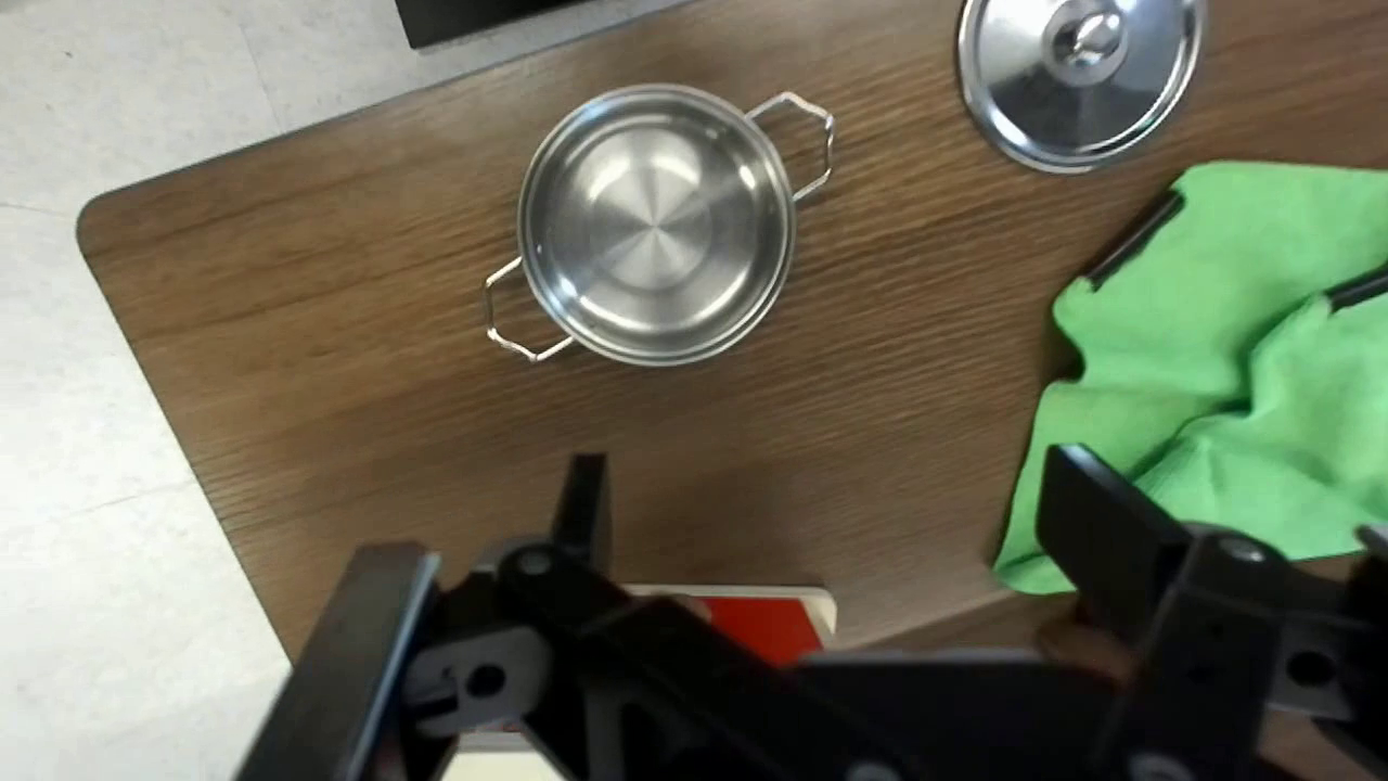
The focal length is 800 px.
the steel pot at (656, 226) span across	10 cm
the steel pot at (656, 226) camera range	31 cm
